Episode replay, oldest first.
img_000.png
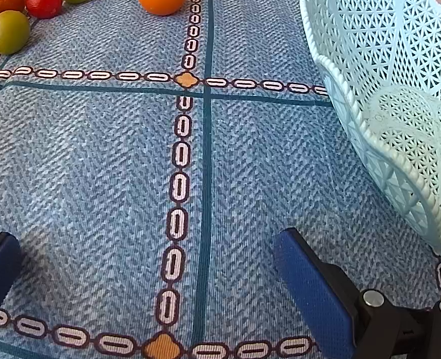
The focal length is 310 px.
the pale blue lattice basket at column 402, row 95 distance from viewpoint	17.5 centimetres
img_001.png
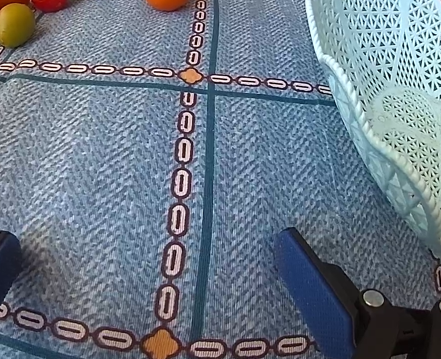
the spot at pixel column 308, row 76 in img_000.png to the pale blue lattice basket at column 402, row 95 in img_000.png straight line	7.0 centimetres
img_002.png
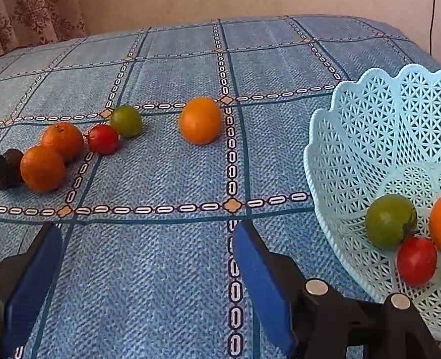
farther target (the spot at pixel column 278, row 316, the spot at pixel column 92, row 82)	The spot at pixel column 92, row 82
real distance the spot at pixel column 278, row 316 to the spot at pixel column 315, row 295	1.2 centimetres
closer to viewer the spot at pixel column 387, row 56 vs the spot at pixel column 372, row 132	The spot at pixel column 372, row 132
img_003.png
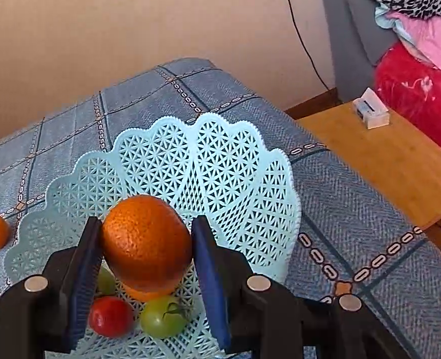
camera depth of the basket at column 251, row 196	21.6 centimetres
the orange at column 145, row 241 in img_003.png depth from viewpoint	10.8 centimetres
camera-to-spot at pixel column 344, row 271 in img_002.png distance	17.5 centimetres
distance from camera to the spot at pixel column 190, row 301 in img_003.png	19.4 centimetres
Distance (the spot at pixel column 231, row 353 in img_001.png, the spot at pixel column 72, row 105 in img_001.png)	13.0 centimetres
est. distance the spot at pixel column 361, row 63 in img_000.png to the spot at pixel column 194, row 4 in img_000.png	12.6 centimetres
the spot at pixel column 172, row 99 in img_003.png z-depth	41.1 centimetres
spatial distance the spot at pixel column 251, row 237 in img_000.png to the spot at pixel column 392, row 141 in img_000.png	9.9 centimetres
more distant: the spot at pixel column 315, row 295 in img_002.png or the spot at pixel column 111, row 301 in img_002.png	The spot at pixel column 111, row 301 in img_002.png
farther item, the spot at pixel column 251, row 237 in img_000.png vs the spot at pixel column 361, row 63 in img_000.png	The spot at pixel column 361, row 63 in img_000.png
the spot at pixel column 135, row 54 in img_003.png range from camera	110.6 centimetres
